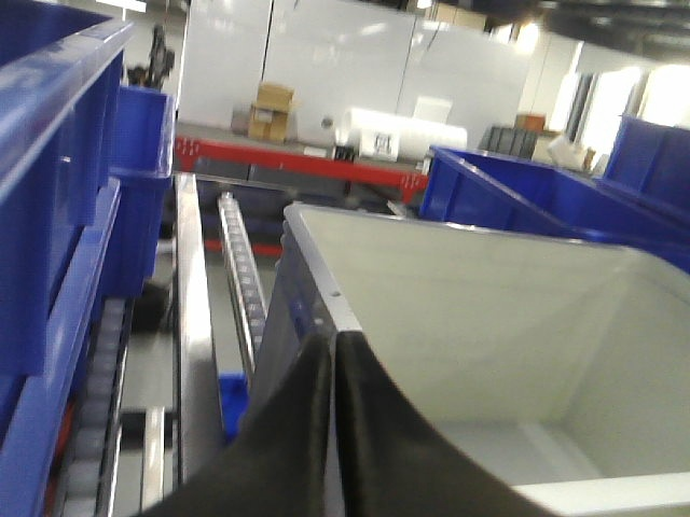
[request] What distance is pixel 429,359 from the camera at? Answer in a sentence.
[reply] Relative to the camera, pixel 429,359 sits at a depth of 506mm.
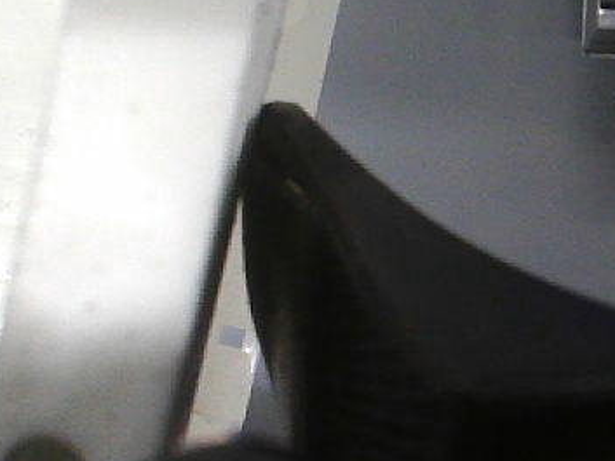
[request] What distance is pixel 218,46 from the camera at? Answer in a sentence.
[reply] Relative to the camera, pixel 218,46 sits at a depth of 102mm.
